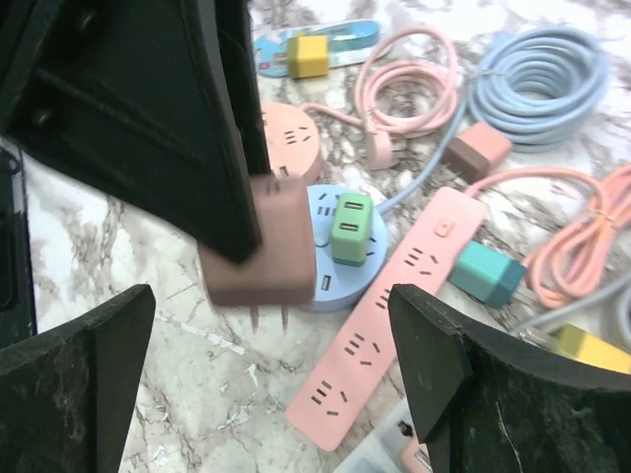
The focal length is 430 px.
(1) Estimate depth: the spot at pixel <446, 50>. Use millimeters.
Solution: 481mm
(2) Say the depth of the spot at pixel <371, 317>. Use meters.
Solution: 0.323m
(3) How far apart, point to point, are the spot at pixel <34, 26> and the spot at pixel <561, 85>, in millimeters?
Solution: 440mm
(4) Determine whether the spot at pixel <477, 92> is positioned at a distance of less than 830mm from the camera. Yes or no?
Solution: yes
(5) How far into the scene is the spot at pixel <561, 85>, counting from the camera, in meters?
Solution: 0.409m
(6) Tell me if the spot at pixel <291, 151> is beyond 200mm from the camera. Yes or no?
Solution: yes
